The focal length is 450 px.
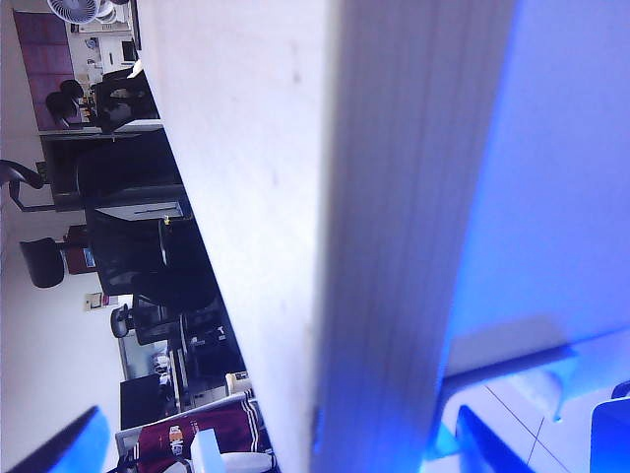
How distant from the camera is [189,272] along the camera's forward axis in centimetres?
183.6

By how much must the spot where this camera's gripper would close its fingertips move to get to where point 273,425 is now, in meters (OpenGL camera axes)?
(-0.003, -0.011, -0.017)

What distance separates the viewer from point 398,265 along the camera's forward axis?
0.236ft

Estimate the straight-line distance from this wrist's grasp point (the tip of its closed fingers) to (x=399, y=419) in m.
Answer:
0.027

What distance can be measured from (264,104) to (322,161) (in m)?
0.032

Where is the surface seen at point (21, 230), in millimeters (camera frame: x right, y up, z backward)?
(-2723, 45, -4086)

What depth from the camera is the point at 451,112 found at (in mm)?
65

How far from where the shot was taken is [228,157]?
13.7cm

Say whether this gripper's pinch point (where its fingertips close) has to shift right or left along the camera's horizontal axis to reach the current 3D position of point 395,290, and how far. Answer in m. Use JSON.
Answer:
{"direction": "right", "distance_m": 0.021}

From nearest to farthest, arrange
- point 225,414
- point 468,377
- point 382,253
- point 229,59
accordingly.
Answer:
point 382,253, point 468,377, point 229,59, point 225,414

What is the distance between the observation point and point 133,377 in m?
3.608

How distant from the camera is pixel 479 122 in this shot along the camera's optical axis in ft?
0.220

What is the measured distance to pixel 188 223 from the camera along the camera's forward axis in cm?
174.2

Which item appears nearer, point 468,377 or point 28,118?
point 468,377

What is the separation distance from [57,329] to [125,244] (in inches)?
102.98

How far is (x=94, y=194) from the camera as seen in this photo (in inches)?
53.76

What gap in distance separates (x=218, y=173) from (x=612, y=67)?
0.394ft

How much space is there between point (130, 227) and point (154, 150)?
1.499 ft

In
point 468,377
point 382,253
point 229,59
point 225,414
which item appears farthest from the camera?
point 225,414

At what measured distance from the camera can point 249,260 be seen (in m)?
0.123

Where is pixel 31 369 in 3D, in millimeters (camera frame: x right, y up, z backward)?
(-2294, -1065, -3566)

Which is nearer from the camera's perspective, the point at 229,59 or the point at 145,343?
the point at 229,59

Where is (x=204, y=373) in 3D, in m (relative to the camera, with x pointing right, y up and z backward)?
(-0.917, -1.095, -3.539)

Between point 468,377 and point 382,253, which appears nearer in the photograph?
point 382,253

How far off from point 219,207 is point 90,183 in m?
1.354

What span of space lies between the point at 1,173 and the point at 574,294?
1.803 m

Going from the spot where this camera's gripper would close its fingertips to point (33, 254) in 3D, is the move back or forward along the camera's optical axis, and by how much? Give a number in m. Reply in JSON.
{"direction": "forward", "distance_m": 1.816}
